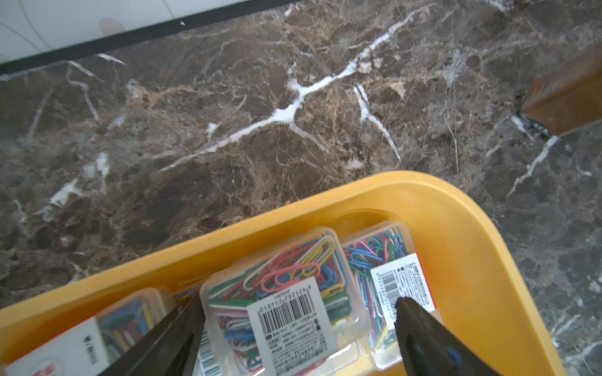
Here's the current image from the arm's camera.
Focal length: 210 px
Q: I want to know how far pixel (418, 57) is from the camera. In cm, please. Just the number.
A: 19.5
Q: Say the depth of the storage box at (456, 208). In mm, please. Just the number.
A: 101
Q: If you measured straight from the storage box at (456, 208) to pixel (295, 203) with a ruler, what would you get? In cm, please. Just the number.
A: 7.8
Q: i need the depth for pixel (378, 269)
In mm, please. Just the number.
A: 124
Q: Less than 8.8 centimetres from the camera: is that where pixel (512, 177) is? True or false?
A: False.
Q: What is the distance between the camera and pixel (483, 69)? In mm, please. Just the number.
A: 201
